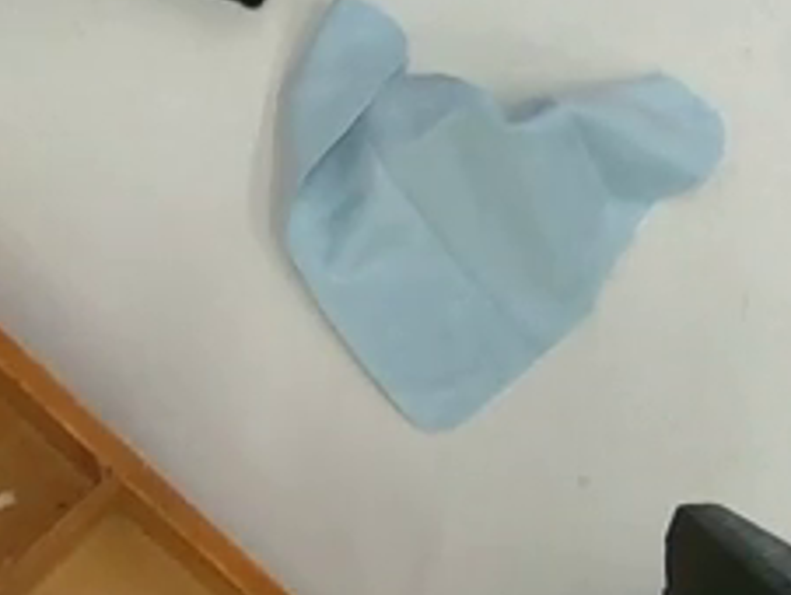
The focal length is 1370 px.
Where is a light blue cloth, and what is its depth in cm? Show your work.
Position in the image: (460, 225)
Edge pixels: (312, 46), (597, 294)
Size in pixels = sqrt((597 - 312)**2 + (294 - 46)**2) = 378 px
Actual size ~ 10.3 cm
Distance = focal length * actual size / size in pixels = 1370 * 10.3 / 378 = 37.3 cm
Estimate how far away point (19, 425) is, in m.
0.345
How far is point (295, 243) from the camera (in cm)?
36.7
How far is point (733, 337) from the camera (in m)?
0.378
